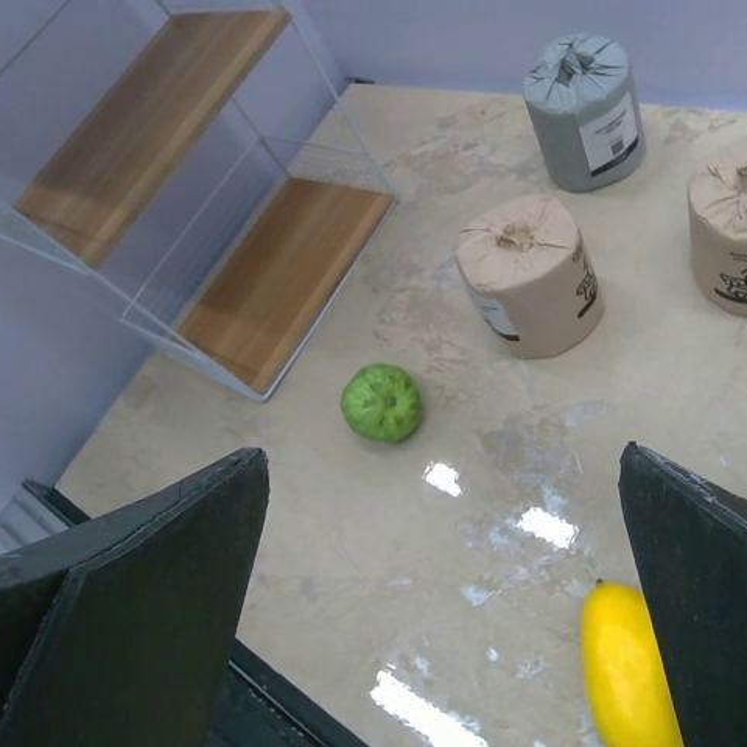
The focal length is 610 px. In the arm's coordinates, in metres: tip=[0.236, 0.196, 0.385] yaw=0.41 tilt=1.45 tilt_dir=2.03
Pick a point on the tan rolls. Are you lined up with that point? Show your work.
Tan rolls: pixel (528, 277)
Spot straight below the gripper: (616, 650)
Error right in the image ~ -0.022 m
Error up in the image ~ 0.270 m
Image right, in the arm's axes = (cos(yaw), sin(yaw)) = (cos(0.41), sin(0.41)) = (0.917, 0.399)
Image up, in the arm's axes = (-sin(yaw), cos(yaw)) = (-0.399, 0.917)
Move = error right * image right + error up * image up = -0.022 * (0.917, 0.399) + 0.270 * (-0.399, 0.917) = (-0.128, 0.239) m
New position = tip + move = (0.236, 0.196) + (-0.128, 0.239) = (0.108, 0.435) m
Distance to move = sqrt((-0.128)**2 + 0.239**2) = 0.271 m
Lined up (within 0.02 m)? 0.271 >= 0.02, so no
